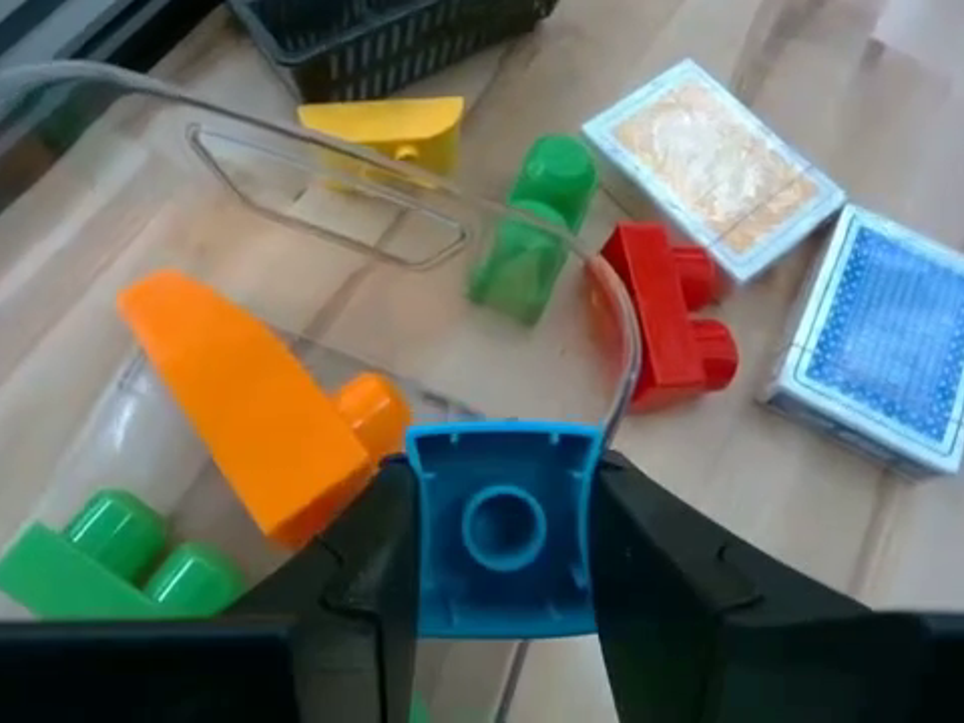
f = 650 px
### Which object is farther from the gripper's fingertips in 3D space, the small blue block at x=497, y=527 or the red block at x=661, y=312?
red block

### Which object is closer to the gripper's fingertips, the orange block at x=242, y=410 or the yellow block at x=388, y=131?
orange block

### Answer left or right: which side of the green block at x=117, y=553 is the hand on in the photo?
right

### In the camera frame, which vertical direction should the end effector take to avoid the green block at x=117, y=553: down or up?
up

